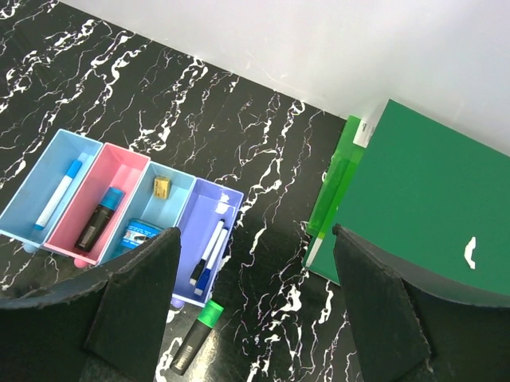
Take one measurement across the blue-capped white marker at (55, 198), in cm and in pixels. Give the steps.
Physical size ≈ 12.3 cm
Opposite edges: (37, 229), (78, 161)
Size in the image = √((78 − 37)² + (229 − 161)²) = 79 px
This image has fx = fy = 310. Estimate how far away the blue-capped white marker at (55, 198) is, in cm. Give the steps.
Distance = focal length × physical size ÷ size in the image = 310 × 12.3 ÷ 79 = 48.3 cm
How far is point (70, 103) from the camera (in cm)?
56.1
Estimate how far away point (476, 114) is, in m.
0.476
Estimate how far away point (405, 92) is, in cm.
49.5
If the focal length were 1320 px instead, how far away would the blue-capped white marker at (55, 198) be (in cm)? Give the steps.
Distance = focal length × physical size ÷ size in the image = 1320 × 12.3 ÷ 79 = 205.5 cm
